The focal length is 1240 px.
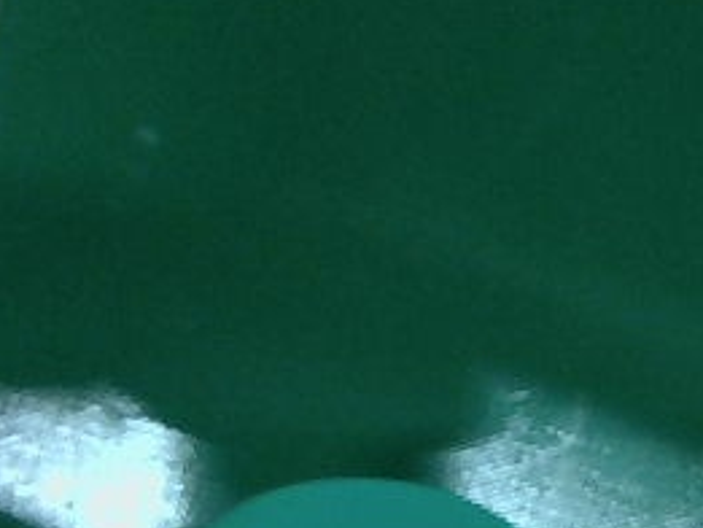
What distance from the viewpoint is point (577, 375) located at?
0.14 metres

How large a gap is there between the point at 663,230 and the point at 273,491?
2.08 inches

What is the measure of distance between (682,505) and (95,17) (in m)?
0.09

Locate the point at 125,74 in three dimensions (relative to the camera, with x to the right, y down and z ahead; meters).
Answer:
(-0.024, -0.020, 0.137)

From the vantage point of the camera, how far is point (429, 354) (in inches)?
5.62

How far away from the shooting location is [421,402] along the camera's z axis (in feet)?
0.47

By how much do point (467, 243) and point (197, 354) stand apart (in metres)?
0.03

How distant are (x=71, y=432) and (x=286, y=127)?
0.04 metres

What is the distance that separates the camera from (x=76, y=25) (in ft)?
0.45

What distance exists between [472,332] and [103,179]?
44mm

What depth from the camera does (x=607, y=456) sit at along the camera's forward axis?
0.477ft

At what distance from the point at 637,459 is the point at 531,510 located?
1.4 cm

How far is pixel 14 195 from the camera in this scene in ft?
0.46

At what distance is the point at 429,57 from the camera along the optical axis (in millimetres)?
137

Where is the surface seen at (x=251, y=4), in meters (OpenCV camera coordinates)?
(-0.010, -0.027, 0.136)

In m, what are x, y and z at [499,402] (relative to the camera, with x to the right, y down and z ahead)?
(0.017, 0.016, 0.144)

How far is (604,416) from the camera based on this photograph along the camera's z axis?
0.14 m

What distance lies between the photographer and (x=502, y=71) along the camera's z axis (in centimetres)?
13.7
